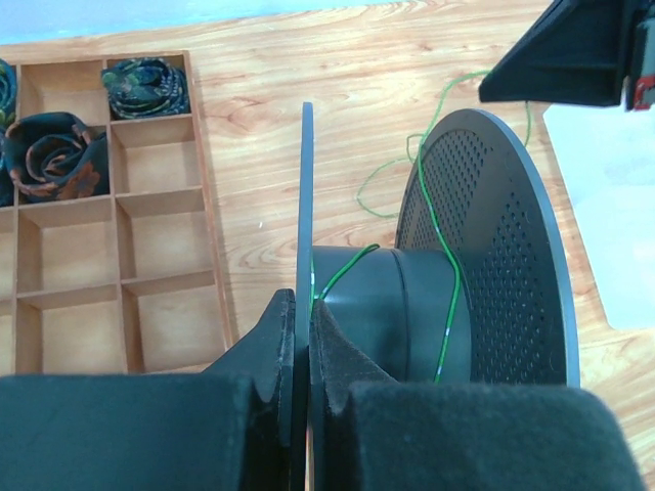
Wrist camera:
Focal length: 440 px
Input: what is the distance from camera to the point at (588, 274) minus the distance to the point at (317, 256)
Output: 33.8 centimetres
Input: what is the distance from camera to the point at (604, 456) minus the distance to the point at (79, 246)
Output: -39.0 centimetres
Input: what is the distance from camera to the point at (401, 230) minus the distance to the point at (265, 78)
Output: -30.2 centimetres
